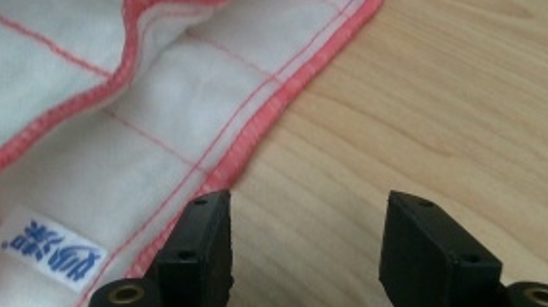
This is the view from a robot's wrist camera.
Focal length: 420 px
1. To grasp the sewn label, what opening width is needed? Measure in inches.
0.5 inches
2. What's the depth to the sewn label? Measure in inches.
4.5 inches
